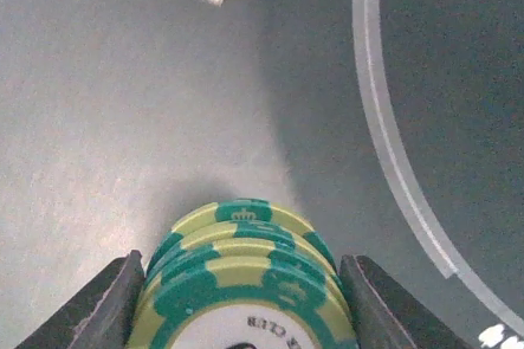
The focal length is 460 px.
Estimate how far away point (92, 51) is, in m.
0.210
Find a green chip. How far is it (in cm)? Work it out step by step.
Pixel: (241, 327)
Edge pixels: (134, 328), (351, 328)
Apparent size = 351 − 134 = 217 px
Actual size ≈ 3.6 cm
Depth = focal length × actual size / apparent size = 460 × 3.6 / 217 = 7.6 cm
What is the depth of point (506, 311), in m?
0.214
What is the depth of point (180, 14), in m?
0.209
